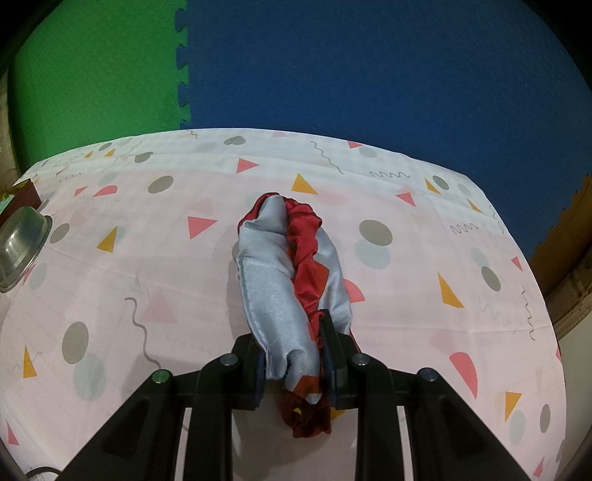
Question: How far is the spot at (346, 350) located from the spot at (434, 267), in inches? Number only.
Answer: 5.4

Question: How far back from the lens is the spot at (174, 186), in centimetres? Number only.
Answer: 20.9

